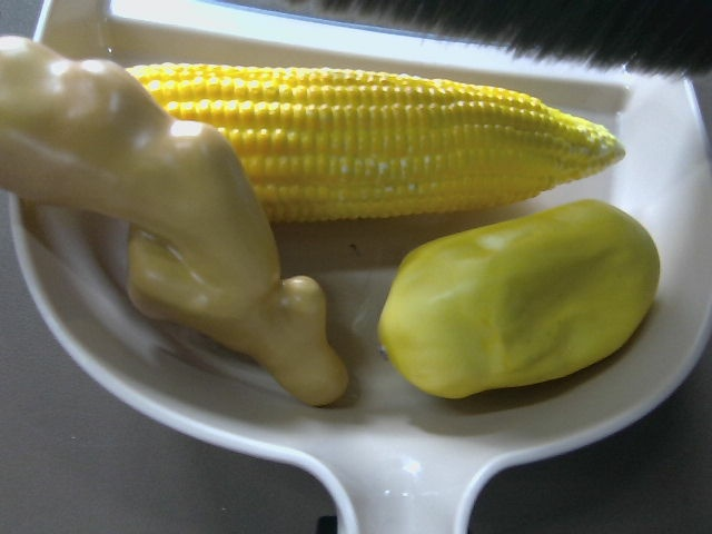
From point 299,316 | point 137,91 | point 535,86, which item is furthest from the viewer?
point 535,86

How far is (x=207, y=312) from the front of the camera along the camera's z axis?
0.462 ft

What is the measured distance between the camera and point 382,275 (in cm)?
19.7

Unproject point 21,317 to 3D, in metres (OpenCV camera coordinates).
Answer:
(-0.122, 0.017, 0.188)

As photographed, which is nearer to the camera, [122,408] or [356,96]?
[356,96]

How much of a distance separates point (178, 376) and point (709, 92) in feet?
0.85

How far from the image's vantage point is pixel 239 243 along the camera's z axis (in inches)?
5.27

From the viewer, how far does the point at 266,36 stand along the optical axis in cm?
21.1

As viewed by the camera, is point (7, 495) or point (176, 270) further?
point (7, 495)

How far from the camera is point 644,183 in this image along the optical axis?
21.1 centimetres

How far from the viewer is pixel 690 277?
0.18 metres

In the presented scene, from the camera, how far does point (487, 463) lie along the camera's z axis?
0.449 feet

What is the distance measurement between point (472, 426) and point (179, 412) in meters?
0.09

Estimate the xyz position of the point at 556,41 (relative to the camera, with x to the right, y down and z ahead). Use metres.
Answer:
(0.053, -0.061, 0.137)

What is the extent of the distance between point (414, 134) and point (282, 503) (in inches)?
5.48

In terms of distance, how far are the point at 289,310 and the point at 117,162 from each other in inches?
2.36

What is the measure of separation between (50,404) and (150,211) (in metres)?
0.11

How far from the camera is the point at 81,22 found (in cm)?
18.7

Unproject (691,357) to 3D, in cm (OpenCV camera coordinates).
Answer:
(10.2, 2.7, 15.7)

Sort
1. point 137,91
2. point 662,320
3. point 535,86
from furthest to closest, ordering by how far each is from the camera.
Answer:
point 535,86
point 662,320
point 137,91

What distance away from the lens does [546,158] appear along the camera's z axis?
18.1cm

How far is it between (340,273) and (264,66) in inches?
3.60

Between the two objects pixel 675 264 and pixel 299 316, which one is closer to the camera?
pixel 299 316
